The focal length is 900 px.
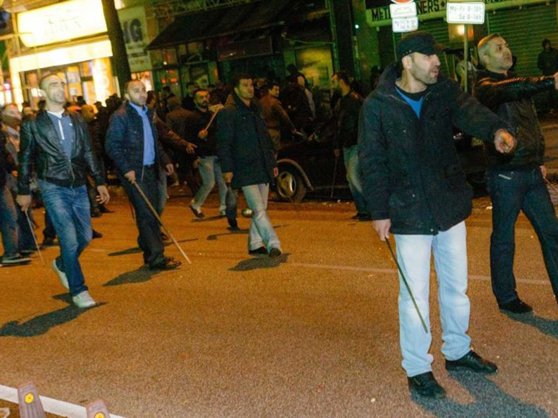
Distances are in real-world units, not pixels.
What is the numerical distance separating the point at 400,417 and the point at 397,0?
1300 cm

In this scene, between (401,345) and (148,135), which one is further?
(148,135)

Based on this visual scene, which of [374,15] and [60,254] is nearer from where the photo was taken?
[60,254]

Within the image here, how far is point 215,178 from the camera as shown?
1316cm

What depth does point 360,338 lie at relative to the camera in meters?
6.43

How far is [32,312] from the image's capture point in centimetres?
852

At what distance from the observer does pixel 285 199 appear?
14.3 meters

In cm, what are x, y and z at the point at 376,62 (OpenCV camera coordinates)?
(261, -394, 2417)

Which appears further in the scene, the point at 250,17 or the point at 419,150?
the point at 250,17

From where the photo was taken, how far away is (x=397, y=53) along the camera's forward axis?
508cm

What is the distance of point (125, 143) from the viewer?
31.7ft

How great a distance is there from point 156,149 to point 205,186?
3.18m

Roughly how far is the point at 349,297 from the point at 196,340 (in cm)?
147

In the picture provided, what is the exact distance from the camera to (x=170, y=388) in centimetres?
584

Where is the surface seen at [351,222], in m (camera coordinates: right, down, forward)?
(0.94, 0.17, 11.61)

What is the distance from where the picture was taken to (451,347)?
5391mm

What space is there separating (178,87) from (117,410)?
2392cm

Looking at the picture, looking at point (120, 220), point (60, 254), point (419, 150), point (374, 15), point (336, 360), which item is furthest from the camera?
point (374, 15)

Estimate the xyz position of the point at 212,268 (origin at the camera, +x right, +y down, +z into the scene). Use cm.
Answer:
(-72, 64, 964)

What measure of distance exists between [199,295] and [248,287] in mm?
469

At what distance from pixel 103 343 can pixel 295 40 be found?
17881 mm

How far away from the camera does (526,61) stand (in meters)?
23.2

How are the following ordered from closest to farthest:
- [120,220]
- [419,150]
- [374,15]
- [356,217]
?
[419,150] → [356,217] → [120,220] → [374,15]
